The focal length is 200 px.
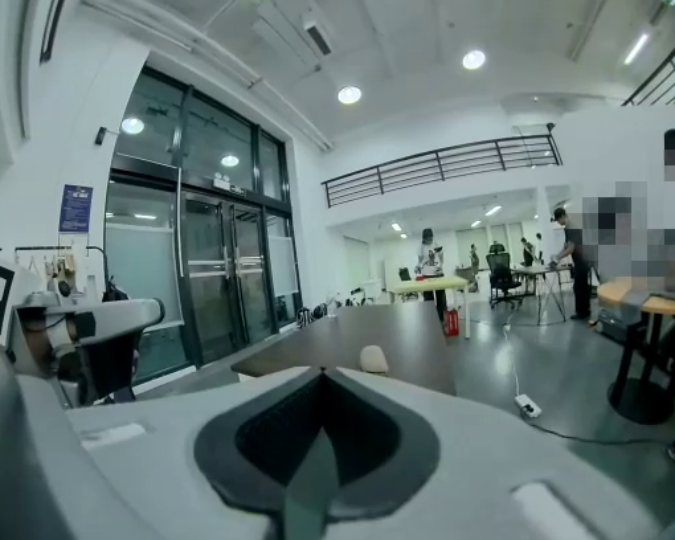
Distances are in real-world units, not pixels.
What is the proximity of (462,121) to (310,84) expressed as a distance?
3769mm

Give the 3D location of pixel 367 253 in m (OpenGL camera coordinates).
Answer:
(1.322, 0.729, -8.805)

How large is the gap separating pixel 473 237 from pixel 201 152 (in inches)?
356.88

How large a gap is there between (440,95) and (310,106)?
3332 mm

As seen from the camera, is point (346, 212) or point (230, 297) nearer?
point (230, 297)

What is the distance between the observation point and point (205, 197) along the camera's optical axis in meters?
2.463

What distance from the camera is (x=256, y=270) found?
10.792 ft

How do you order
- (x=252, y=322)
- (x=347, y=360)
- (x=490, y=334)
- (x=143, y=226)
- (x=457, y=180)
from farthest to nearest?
1. (x=457, y=180)
2. (x=252, y=322)
3. (x=490, y=334)
4. (x=143, y=226)
5. (x=347, y=360)

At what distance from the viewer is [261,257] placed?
11.238 ft

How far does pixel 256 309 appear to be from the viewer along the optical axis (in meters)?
3.222

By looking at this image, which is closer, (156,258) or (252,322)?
(156,258)

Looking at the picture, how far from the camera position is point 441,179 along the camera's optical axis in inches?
163.77

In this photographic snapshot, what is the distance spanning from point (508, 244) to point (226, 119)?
10.062 meters

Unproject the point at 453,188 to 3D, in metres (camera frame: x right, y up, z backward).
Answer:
(2.625, 1.809, -4.013)

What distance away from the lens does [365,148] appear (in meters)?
4.820

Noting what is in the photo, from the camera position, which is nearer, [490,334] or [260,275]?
[490,334]

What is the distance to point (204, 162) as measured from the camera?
98.56 inches

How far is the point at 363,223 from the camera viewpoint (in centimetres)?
538.5

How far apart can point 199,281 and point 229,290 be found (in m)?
0.522

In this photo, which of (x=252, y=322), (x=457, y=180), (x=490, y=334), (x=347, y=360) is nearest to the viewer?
(x=347, y=360)

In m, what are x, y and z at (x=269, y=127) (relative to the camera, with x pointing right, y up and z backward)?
(-1.421, 3.051, -3.580)

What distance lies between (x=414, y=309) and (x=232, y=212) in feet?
9.663

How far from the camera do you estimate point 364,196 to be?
16.112ft
